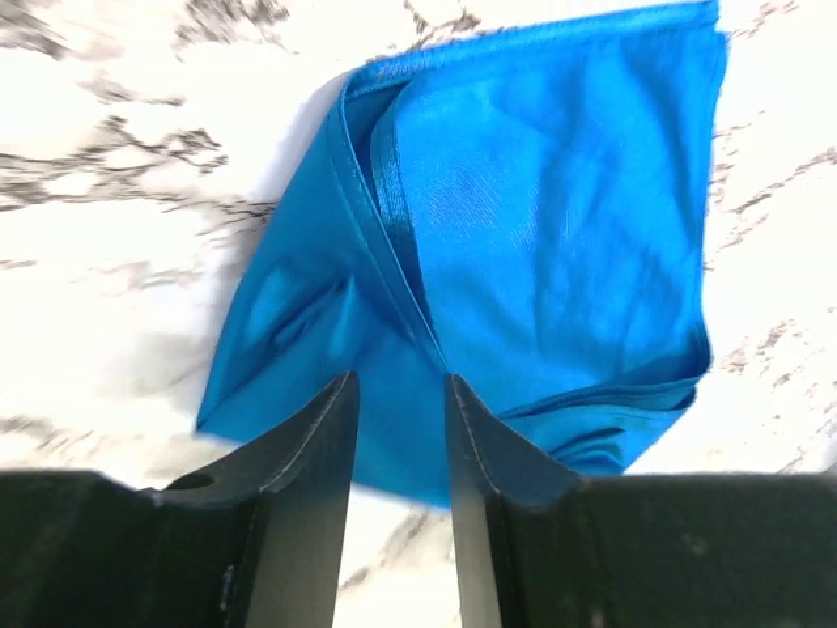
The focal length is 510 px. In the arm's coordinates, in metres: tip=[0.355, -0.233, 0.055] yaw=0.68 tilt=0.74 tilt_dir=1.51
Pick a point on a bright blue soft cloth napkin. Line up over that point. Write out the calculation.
Bright blue soft cloth napkin: pixel (487, 221)
Spot straight below the gripper: (350, 344)
Offset right in the picture ~ 0.059 m
Offset up in the picture ~ 0.037 m
Picture right, in the arm's axes = (cos(yaw), sin(yaw)) = (cos(0.68), sin(0.68)) = (0.778, 0.629)
Picture up, in the arm's axes = (-sin(yaw), cos(yaw)) = (-0.629, 0.778)
Move = offset right * picture right + offset up * picture up = 0.059 * (0.778, 0.629) + 0.037 * (-0.629, 0.778) = (0.023, 0.066) m
Target = tip + move = (0.355, -0.233) + (0.023, 0.066) = (0.378, -0.167) m
Length of the move = sqrt(0.023**2 + 0.066**2) = 0.070 m
Already lined up (within 0.02 m)? 0.070 >= 0.02, so no
